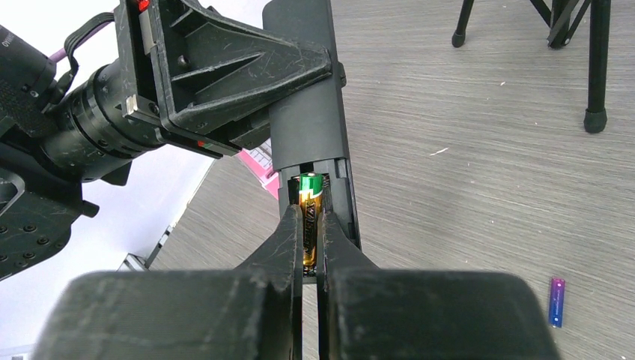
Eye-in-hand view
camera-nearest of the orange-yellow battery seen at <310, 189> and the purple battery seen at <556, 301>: orange-yellow battery
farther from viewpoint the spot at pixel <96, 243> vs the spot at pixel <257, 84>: spot at pixel <96, 243>
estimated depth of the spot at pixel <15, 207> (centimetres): 19.7
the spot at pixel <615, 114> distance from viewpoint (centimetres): 34.4
